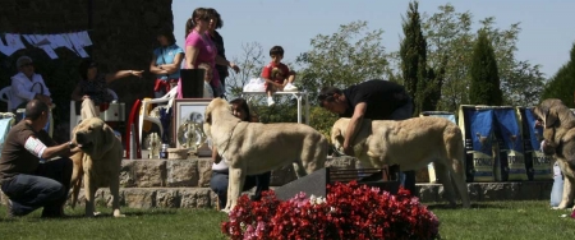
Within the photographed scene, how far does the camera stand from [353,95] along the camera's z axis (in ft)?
48.9

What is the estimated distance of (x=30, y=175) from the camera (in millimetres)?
14203

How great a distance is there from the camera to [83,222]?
43.6 ft

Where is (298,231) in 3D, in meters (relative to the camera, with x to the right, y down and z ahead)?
(0.09, 0.88, 10.62)

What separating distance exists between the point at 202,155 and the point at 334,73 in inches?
560

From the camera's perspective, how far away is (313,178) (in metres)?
11.3

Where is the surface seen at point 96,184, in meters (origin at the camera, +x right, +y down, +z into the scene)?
(-2.02, 0.68, 14.18)

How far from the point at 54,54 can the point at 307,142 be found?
10523 millimetres

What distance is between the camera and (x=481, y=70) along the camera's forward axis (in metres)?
25.1

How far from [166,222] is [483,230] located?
3167mm

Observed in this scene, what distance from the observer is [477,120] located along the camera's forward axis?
1735 centimetres

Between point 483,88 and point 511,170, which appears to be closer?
point 511,170

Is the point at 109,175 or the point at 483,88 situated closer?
the point at 109,175

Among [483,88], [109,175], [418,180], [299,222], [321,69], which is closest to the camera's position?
[299,222]

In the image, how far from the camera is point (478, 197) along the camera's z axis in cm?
1715

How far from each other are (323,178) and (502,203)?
533cm

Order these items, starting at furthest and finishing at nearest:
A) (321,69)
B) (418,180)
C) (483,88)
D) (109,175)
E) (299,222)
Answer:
(321,69)
(483,88)
(418,180)
(109,175)
(299,222)

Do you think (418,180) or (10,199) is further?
(418,180)

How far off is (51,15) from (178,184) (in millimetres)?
10924

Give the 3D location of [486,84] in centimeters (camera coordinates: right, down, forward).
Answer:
(369, -65, 2500)

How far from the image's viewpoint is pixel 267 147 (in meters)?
14.3

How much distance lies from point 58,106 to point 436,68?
34.2 ft

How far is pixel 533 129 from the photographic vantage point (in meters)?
17.7
